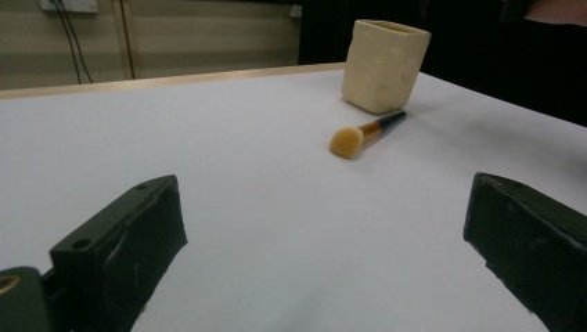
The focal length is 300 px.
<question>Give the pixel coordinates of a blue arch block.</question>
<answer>I can't find the blue arch block in this picture.</answer>
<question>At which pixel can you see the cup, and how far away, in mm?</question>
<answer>(384, 65), 376 millimeters</answer>
